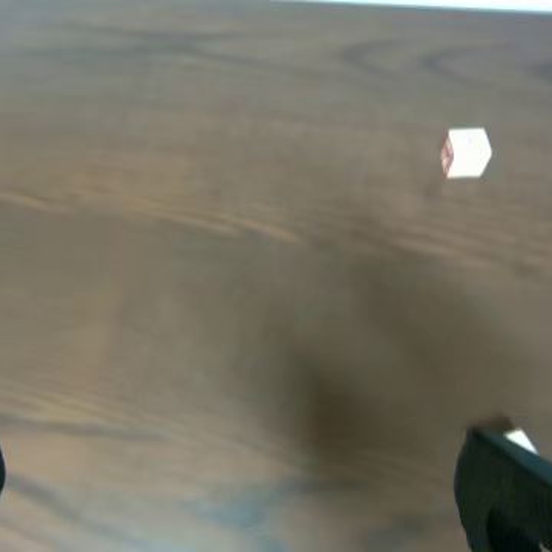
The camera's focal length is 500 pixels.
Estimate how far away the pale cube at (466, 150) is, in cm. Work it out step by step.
True size ≈ 4.0 cm
Opposite edges: (466, 129), (466, 177)
Size in the image = 177 − 129 = 48 px
Depth = focal length × true size / size in the image = 500 × 4.0 / 48 = 41.7 cm
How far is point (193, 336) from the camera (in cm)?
38.6
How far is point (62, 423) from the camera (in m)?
0.361
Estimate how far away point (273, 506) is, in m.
0.322
